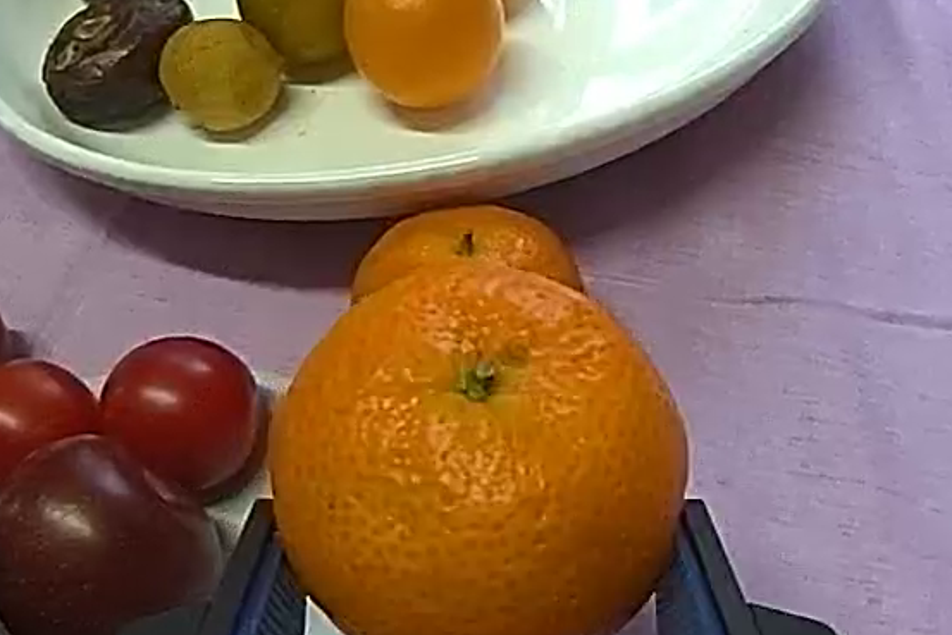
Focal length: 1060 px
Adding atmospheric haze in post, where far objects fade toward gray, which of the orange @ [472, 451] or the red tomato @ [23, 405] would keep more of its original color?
The orange.

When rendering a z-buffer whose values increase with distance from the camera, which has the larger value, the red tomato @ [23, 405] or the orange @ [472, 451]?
The red tomato.

